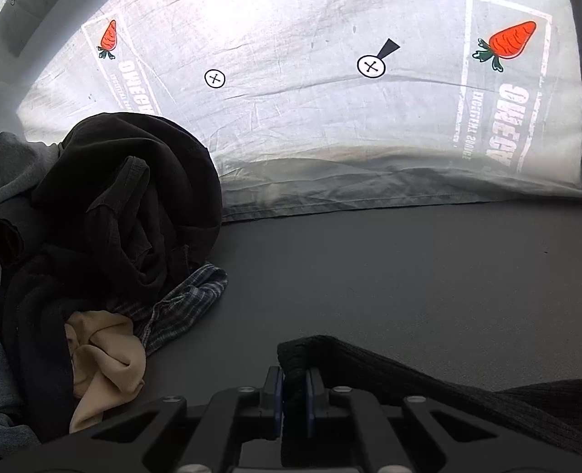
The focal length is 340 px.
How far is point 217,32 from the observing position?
34.8 centimetres

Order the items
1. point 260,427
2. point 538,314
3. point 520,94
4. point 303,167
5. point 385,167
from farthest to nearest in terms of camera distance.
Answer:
point 303,167 > point 385,167 > point 520,94 > point 538,314 > point 260,427

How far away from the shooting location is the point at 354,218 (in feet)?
1.269

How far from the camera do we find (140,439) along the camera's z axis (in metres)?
0.063

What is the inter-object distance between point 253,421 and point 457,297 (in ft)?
0.700

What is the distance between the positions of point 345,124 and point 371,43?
10.6 cm

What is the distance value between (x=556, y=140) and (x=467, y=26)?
146mm

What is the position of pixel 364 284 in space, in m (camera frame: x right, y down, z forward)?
(0.065, 0.042, 0.295)

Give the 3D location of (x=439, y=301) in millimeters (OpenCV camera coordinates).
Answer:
(118, 48, 249)

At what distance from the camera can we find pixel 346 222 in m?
0.385

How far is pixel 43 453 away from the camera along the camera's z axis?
0.049 meters

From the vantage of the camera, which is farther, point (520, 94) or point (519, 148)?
point (519, 148)

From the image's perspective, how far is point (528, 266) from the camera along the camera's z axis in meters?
0.240

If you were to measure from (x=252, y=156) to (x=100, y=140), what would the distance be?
20.7cm

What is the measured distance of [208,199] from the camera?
426 millimetres

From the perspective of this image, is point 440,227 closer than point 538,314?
No

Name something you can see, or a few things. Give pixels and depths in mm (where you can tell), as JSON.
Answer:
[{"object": "checked shirt", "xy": [186, 300], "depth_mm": 316}, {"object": "black knit garment", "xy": [500, 414]}, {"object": "grey counter", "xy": [431, 282], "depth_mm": 268}, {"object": "printed white sheet", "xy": [340, 113], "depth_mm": 376}]

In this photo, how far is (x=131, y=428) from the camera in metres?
0.072
